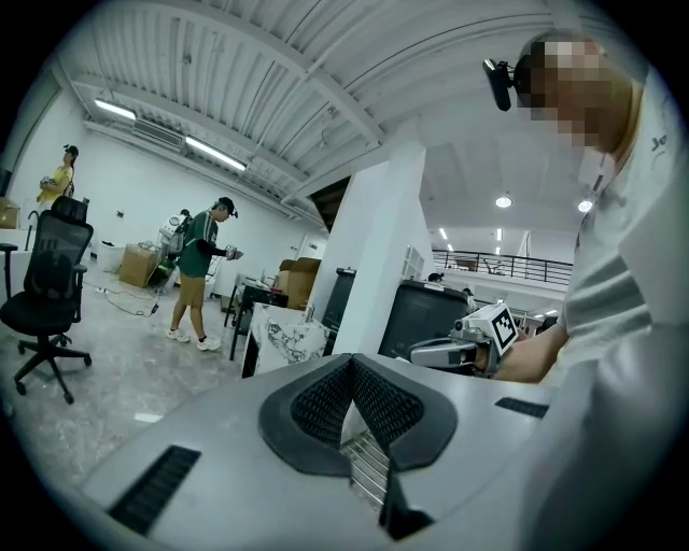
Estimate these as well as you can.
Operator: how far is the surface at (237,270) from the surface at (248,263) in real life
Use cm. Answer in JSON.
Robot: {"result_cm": 31.0}
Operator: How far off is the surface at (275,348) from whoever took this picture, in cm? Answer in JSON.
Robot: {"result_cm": 89.4}
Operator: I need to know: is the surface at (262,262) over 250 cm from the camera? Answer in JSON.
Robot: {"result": true}
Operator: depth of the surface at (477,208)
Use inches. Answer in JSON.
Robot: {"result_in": 205.5}
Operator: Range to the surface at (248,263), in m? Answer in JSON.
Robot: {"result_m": 3.529}
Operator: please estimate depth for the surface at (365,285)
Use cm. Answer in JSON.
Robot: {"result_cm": 105.0}
